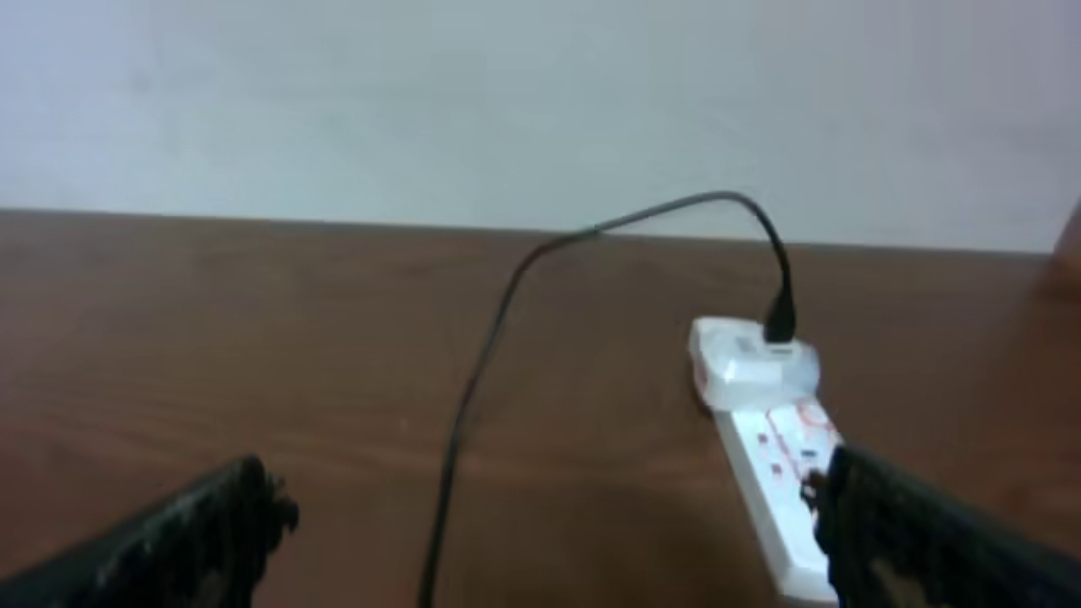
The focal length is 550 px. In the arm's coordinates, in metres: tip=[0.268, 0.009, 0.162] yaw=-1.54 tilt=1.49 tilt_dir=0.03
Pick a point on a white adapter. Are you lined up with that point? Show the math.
White adapter: pixel (755, 377)
Where the gripper would land if lowered straight down: below the image
Error right in the image: about 0.128 m
Error up in the image: about 0.192 m
Image right, in the arm's axes = (cos(yaw), sin(yaw)) = (cos(-1.54), sin(-1.54)) = (0.031, -1.000)
Image up, in the arm's axes = (-sin(yaw), cos(yaw)) = (1.000, 0.031)
Move = error right * image right + error up * image up = 0.128 * (0.031, -1.000) + 0.192 * (1.000, 0.031) = (0.196, -0.122) m
New position = tip + move = (0.268, 0.009) + (0.196, -0.122) = (0.464, -0.113) m
Length of the move = sqrt(0.196^2 + (-0.122)^2) = 0.231 m
Lined up (within 0.02 m)? 0.231 >= 0.02, so no
